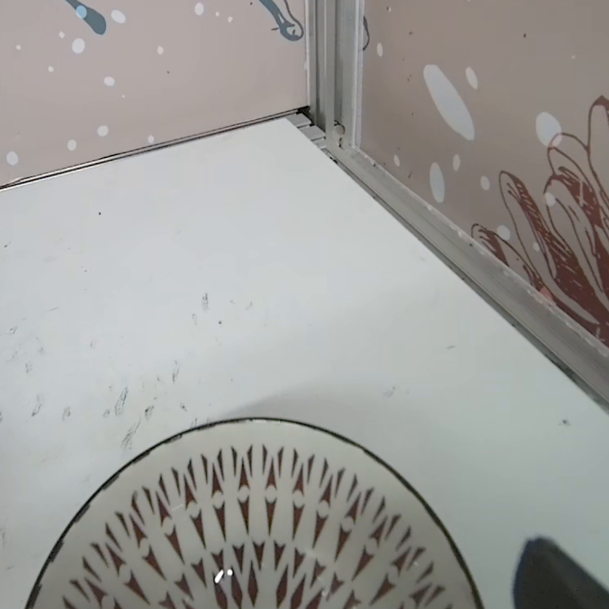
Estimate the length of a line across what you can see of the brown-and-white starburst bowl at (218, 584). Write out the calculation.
True size ≈ 11.2 cm
Edge pixels: (36, 584), (474, 584)
Apparent size = 474 - 36 = 438 px
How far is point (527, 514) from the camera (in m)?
0.207
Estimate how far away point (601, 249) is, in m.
0.310
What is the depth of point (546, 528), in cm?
20.3
